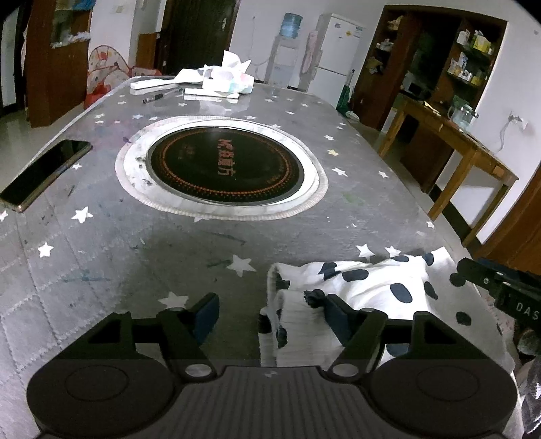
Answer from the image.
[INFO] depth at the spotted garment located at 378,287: 17.9 cm
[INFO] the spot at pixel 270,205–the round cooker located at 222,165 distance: 10.2 cm
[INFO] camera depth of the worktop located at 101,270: 18.1 cm
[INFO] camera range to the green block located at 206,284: green block not visible
